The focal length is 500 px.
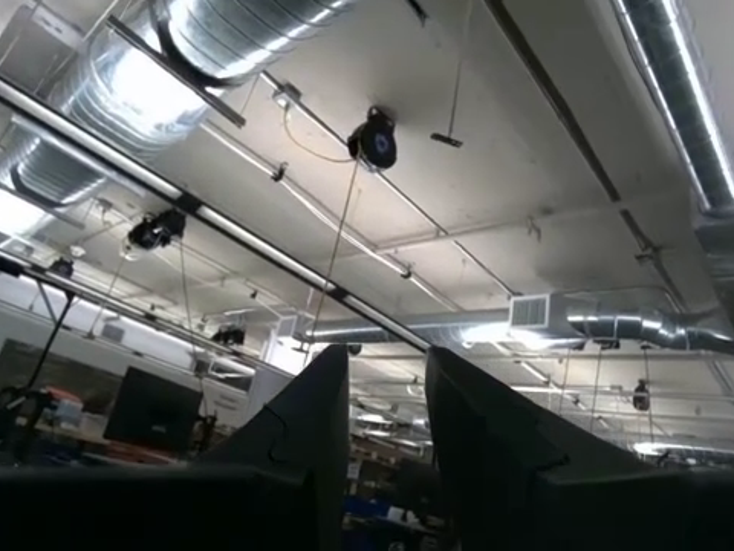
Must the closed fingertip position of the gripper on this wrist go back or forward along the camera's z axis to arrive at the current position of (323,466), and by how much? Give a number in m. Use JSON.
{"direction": "back", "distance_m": 0.044}

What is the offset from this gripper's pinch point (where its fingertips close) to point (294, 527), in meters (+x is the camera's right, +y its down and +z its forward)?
(-0.012, 0.005, -0.061)

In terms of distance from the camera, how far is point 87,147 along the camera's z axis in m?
2.828

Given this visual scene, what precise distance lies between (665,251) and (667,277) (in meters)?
0.355

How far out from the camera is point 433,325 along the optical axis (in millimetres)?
4766

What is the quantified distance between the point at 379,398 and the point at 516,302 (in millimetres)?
2339

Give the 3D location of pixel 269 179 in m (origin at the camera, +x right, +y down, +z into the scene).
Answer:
(-0.735, -0.719, 3.717)

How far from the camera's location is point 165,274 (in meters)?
5.509

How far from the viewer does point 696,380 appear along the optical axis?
16.960 ft

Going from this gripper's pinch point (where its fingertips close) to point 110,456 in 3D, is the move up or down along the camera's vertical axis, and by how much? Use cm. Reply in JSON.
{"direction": "down", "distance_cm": 114.2}

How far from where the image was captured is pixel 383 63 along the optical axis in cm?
264.0

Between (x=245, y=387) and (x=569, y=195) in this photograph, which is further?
(x=245, y=387)

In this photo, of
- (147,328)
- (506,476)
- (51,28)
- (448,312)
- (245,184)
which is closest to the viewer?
(506,476)

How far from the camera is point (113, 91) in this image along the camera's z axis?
2552 mm

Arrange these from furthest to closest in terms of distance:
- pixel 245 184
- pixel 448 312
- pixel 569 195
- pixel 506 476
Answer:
pixel 448 312
pixel 245 184
pixel 569 195
pixel 506 476

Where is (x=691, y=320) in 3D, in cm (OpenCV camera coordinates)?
(241.3, 33.8, 377.0)

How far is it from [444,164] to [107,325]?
4220 millimetres

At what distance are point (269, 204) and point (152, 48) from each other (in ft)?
5.921

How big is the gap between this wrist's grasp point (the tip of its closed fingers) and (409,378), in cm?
597.9

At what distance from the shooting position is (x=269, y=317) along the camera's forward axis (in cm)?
601.6

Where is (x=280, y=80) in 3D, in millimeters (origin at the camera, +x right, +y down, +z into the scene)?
(-508, -1138, 2882)

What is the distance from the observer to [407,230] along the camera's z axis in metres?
3.959

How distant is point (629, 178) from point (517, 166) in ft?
2.092

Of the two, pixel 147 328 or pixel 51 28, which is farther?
pixel 147 328

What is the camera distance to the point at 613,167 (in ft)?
9.644

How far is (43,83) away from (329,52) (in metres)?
1.887

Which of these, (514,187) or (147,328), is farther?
(147,328)
